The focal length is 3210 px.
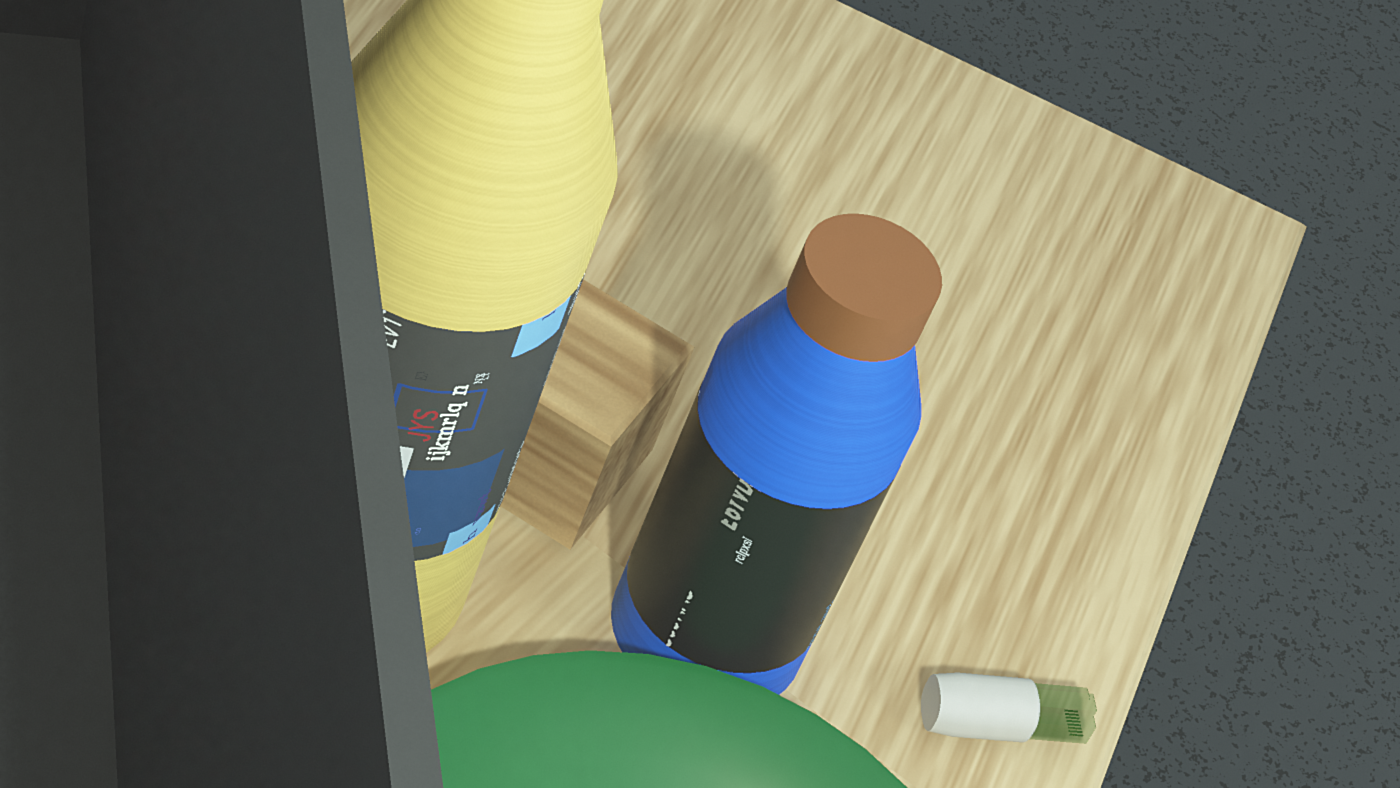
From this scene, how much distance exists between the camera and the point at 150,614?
0.649 meters

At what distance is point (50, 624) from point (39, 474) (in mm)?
42

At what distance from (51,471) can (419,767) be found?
31.5 cm

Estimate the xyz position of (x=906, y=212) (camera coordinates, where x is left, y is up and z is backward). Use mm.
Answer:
(-56, 49, -871)

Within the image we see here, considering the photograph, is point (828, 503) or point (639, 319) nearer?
point (828, 503)

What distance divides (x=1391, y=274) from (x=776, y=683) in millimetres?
1464

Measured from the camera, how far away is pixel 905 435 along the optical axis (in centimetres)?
68.5

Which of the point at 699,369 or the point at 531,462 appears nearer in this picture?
the point at 531,462

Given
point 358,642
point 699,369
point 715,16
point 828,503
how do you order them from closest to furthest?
point 358,642 < point 828,503 < point 699,369 < point 715,16

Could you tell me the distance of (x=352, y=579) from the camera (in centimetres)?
46.4

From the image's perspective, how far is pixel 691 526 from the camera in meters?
0.704

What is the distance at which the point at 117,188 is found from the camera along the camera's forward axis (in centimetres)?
73.6

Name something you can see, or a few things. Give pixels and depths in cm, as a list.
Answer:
- plug (1006, 709): 74.7 cm

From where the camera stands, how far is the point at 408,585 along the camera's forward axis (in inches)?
17.94

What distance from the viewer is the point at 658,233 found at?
0.839 metres

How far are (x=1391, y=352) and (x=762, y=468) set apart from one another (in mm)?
1462

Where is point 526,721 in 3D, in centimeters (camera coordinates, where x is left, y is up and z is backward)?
(3.8, -7.2, -70.5)

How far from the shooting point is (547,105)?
0.608 m
